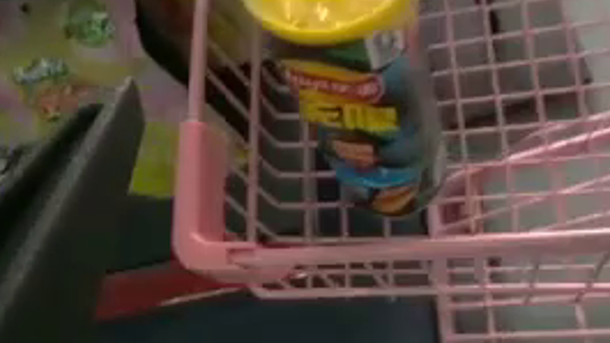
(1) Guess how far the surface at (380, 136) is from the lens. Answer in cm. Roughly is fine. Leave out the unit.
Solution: 35
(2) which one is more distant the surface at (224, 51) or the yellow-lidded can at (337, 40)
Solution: surface at (224, 51)
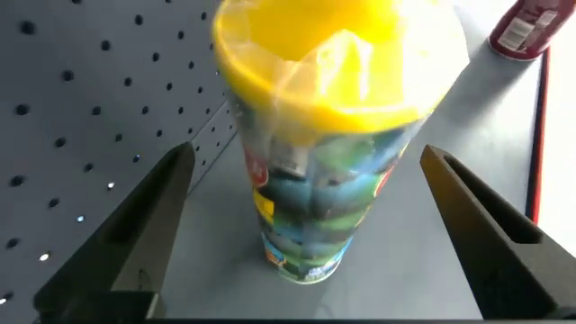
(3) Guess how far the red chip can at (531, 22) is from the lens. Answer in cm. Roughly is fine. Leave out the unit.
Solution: 34
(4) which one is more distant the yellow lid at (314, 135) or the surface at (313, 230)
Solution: surface at (313, 230)
